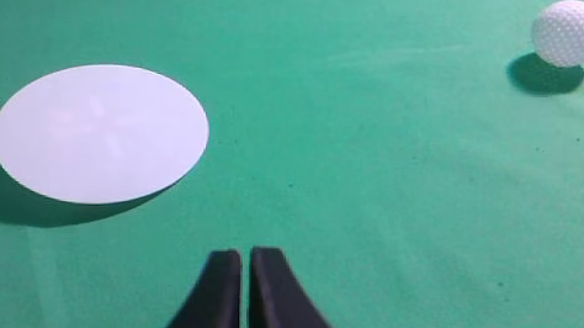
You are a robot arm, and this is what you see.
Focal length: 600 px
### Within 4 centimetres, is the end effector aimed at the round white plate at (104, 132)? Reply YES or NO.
NO

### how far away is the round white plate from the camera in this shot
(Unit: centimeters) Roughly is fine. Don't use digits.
thirty-four centimetres

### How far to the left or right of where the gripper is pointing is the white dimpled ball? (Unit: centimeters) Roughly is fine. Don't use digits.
nineteen centimetres right

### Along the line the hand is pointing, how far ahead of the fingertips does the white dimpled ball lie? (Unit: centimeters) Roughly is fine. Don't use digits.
twenty-five centimetres

